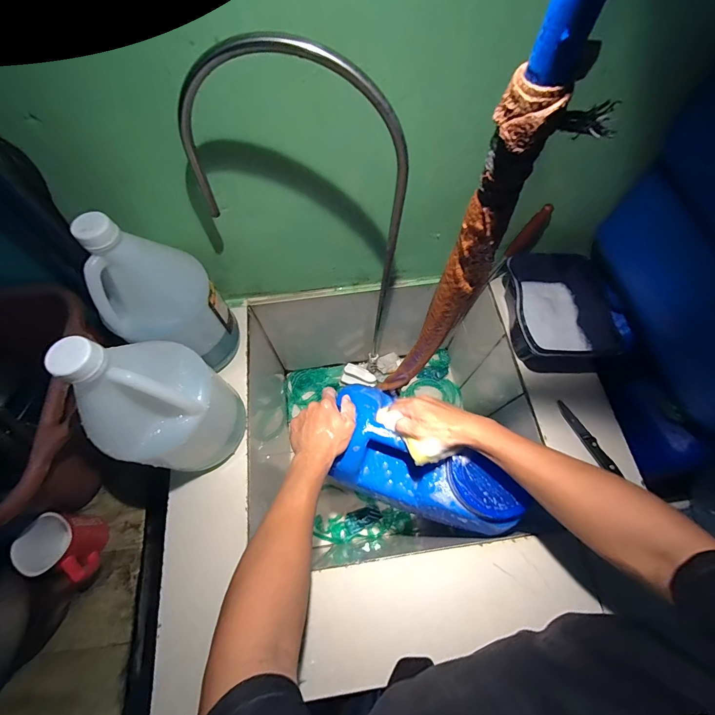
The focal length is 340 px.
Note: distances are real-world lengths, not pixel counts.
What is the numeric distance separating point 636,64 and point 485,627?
76.5 cm

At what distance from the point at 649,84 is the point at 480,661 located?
2.370 feet

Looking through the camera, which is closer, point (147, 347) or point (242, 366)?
point (147, 347)

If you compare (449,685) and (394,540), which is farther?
(394,540)

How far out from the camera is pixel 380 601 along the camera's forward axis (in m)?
0.480

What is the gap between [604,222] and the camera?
583mm

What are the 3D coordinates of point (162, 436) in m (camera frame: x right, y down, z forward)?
(-0.226, 0.092, 0.395)

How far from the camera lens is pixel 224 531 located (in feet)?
1.813

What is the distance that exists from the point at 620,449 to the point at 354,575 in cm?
46.6

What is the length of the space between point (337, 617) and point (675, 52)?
32.59 inches

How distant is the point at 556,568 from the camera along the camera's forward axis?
49.2 cm

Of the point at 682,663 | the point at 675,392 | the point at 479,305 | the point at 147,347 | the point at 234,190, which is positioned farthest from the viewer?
the point at 479,305

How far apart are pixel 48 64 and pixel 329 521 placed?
34.84 inches

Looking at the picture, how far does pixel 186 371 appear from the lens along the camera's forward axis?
415 mm

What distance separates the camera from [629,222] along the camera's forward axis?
53.5cm

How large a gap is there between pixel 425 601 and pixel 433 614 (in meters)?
0.019

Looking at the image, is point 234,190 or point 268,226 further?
point 268,226

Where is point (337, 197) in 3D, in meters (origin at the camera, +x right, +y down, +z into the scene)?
(-0.029, -0.232, 0.494)

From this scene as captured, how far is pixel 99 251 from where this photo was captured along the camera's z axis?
1.247 ft

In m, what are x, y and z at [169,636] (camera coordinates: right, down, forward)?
(-0.259, 0.385, 0.468)

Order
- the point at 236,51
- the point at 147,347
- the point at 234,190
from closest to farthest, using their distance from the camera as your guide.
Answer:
the point at 236,51 < the point at 147,347 < the point at 234,190

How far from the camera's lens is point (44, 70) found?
1.104 feet

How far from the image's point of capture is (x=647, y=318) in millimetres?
537
